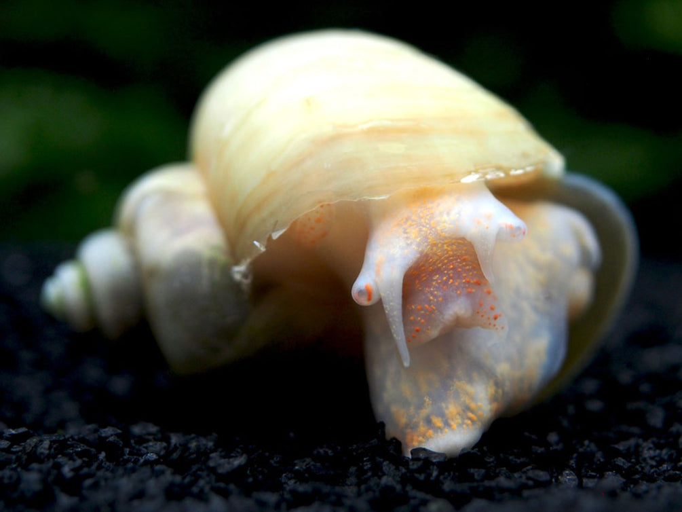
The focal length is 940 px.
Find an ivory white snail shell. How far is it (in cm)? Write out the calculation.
Location: (370, 235)
Edge pixels: (121, 203), (632, 272)
Span in the image = √((632 − 121)² + (272 − 203)²) = 516 px
Actual span ≈ 3.9 cm
Depth = focal length × actual span ÷ span in the image = 940 × 3.9 ÷ 516 = 7.1 cm
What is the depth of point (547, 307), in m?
0.072
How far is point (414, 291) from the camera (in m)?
0.066
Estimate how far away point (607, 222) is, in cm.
8.5
